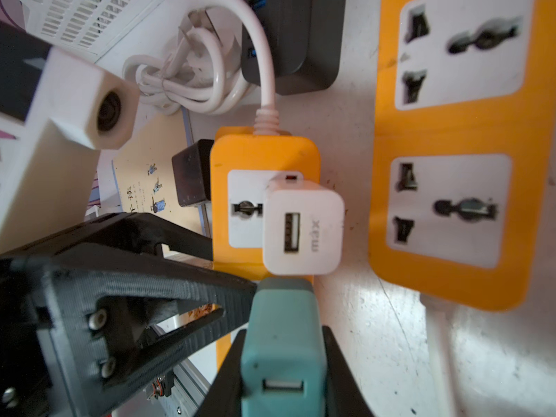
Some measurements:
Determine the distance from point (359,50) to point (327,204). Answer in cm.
8.9
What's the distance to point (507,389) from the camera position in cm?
9.7
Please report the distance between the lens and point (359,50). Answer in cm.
12.3
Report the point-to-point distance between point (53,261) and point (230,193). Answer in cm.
7.2
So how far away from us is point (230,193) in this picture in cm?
11.1
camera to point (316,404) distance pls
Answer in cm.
7.0
